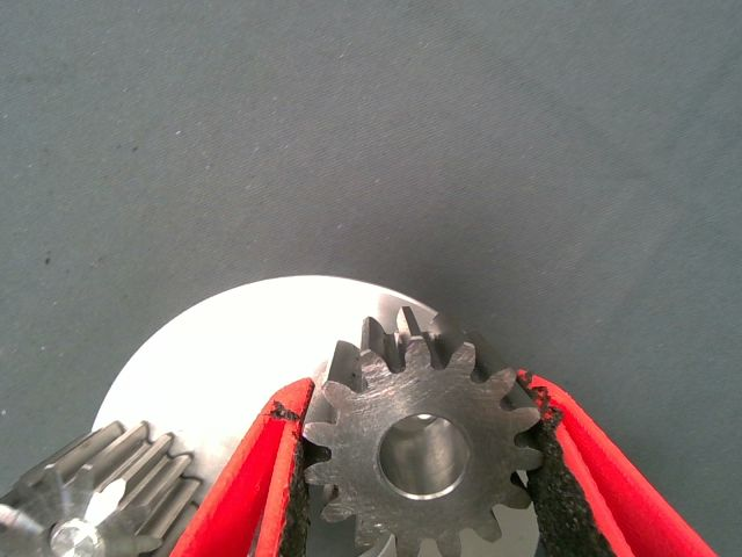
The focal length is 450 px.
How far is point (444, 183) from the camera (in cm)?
12.9
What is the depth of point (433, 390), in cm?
7.4
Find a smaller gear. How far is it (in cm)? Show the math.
Position in the image: (422, 449)
Edges: (332, 412), (532, 469)
Size in the image = √((532 − 332)² + (469 − 412)²) = 208 px
Real size ≈ 3.6 cm
Depth = focal length × real size ÷ size in the image = 450 × 3.6 ÷ 208 = 7.8 cm
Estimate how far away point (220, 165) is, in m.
0.126
